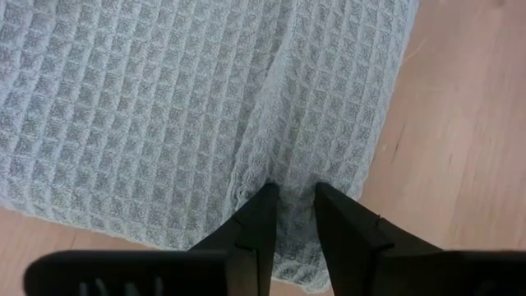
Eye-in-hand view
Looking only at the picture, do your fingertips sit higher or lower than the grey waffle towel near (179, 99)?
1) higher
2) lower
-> 2
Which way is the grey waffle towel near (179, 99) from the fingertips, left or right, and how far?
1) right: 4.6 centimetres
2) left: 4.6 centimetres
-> 2
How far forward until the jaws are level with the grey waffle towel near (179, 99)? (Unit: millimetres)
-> 14 millimetres
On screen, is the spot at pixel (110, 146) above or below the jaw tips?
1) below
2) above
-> 2
